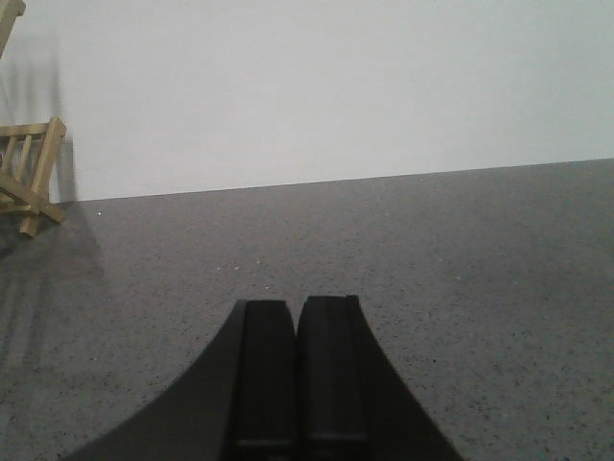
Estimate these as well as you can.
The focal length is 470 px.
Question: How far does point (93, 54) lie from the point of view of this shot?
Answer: 640 mm.

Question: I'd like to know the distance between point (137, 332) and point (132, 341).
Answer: 11 mm.

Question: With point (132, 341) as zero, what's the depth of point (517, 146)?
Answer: 323 mm.

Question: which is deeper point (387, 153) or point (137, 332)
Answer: Point (387, 153).

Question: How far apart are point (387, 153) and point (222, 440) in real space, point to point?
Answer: 634 mm.

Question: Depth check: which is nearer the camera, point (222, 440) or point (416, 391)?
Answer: Point (222, 440).

